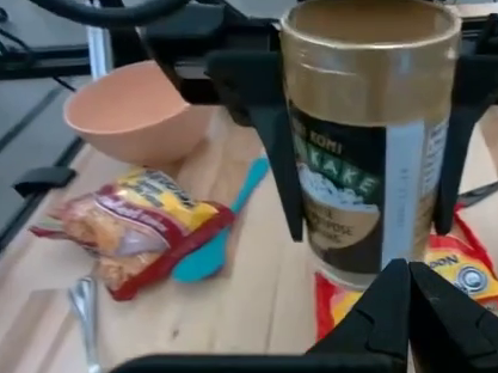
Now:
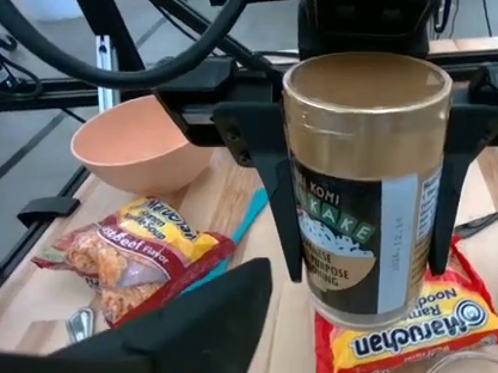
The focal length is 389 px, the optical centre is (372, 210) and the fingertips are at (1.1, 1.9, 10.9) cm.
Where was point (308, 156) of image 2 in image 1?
[308, 100]
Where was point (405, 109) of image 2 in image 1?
[412, 45]
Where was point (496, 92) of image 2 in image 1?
out of view
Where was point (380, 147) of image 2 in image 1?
[385, 88]
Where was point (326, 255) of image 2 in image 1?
[328, 210]
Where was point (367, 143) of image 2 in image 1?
[371, 83]
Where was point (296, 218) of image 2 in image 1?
[296, 173]
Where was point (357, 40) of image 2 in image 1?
out of view
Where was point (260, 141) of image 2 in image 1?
[258, 95]
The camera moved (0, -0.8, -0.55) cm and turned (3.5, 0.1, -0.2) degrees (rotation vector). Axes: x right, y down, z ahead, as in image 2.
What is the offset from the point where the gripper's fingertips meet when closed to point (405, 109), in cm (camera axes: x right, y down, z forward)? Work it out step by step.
Same point in image 1: (412, 45)
Lens distortion: small
Corrected for the turn = (412, 45) rotated by (-3.5, -0.1, 0.2) degrees = (411, 73)
Parallax in y = 73 - 109 = -36 px
Pixels from centre = 73 - 210 = -137 px
Depth = (focal length * move down - pixels from centre * move ahead) / parallax = (389 * (-0.8) - (-137) * (-0.55)) / (-36) = (-311.2 - 75.35) / (-36) = -386.55 / (-36) = 10.7 cm
Right of the camera = (x - centre x) * depth / focal length = (405 - 372) * 10.7 / 389 = 0.9 cm
Down from the camera = (y - centre y) * depth / focal length = (109 - 210) * 10.7 / 389 = -2.8 cm
From the fingertips = (right, down, depth) - fingertips = (0.9, -2.8, 10.7) - (1.1, 1.9, 10.9) = (-0.2, -4.7, -0.2) cm
Is that point where the fingertips would close? no
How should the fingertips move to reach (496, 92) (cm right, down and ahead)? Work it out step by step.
Same point in image 1: out of view, so can't triangulate
Depth ~ 17.9 cm
Right of the camera = (x - centre x) * depth / focal length = (496 - 372) * 17.9 / 389 = 5.7 cm
Down from the camera = (y - centre y) * depth / focal length = (92 - 210) * 17.9 / 389 = -5.4 cm
From the fingertips = (right, down, depth) - fingertips = (5.7, -5.4, 17.9) - (1.1, 1.9, 10.9) = (4.6, -7.3, 7.0) cm
Is that point where the fingertips would close? no
